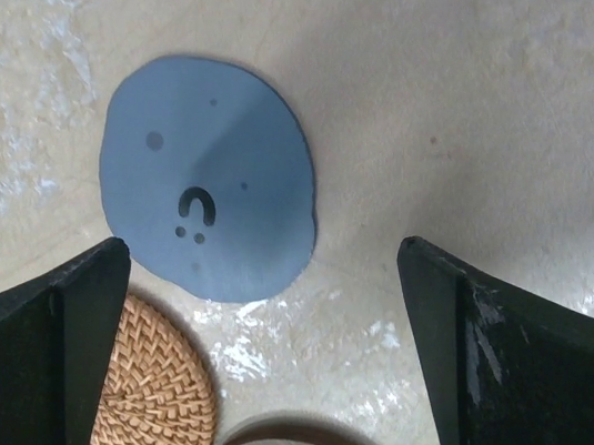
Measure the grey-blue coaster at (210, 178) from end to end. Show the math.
Physical size ≈ 8.6 cm
Opposite edges: (208, 59), (208, 300)
Apparent size = 300 - 59 = 241 px
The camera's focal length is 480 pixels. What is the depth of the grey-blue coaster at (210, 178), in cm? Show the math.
Distance from the camera = focal length * physical size / apparent size = 480 * 8.6 / 241 = 17.1 cm
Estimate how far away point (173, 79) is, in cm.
16.2
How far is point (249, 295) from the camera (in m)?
0.175
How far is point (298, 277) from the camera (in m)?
0.167
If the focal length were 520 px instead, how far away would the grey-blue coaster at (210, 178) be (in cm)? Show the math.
Distance from the camera = focal length * physical size / apparent size = 520 * 8.6 / 241 = 18.6 cm
